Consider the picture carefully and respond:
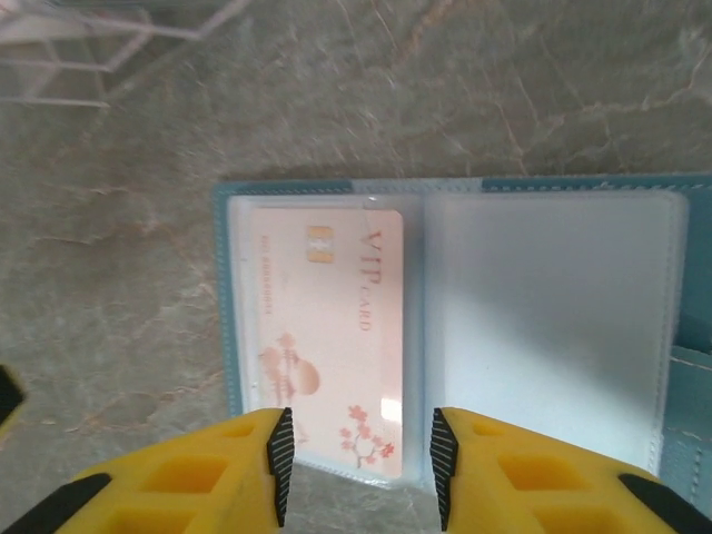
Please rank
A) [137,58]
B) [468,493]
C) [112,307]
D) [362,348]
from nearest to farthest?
[468,493] < [362,348] < [137,58] < [112,307]

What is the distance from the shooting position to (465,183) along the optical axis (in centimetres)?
12.4

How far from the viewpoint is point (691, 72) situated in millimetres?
101

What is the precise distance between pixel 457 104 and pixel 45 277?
0.227m

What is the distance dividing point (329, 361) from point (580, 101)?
0.339 feet

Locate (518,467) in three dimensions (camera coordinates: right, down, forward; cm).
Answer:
(2.5, 3.3, 6.9)

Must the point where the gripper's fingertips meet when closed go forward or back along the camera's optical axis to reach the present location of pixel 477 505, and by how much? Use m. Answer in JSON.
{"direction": "back", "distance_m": 0.032}

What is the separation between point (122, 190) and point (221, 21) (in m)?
0.087

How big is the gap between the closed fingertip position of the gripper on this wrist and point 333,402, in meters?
0.052

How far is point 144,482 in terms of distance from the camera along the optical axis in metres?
0.061

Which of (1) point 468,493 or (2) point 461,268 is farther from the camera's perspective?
(2) point 461,268

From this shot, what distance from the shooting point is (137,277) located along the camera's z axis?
19.6cm

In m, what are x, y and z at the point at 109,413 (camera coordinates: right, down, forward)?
(-0.131, 0.078, 0.224)

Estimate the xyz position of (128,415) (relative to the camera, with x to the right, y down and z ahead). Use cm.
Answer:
(-11.7, 7.7, 21.8)

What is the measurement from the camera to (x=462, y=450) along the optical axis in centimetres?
7.1

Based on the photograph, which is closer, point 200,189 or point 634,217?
point 634,217

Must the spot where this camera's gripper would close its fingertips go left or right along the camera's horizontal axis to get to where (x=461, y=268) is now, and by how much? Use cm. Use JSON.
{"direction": "right", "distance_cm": 2.7}

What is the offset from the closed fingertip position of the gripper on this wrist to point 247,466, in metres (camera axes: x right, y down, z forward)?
(-0.017, -0.005, -0.028)

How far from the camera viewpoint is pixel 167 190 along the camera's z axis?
17.9 centimetres

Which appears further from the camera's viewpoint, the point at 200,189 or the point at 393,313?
the point at 200,189

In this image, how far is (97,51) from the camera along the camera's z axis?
0.149m

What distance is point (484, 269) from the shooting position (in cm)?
11.8

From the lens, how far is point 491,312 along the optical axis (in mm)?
118

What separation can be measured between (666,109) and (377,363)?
0.101 metres

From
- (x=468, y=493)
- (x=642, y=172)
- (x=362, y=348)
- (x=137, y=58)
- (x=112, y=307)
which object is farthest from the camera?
(x=112, y=307)

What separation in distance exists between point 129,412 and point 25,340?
88 millimetres
